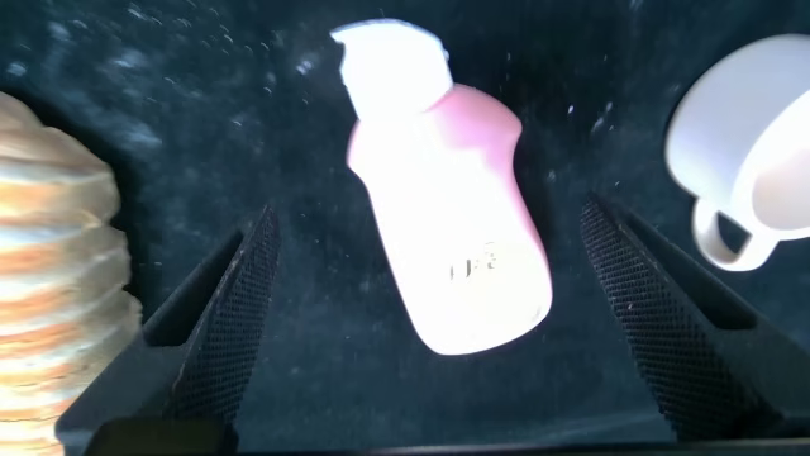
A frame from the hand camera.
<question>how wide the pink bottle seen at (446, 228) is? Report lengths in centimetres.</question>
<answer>4.4</answer>
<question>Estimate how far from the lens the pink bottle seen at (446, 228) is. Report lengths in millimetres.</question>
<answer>127</answer>
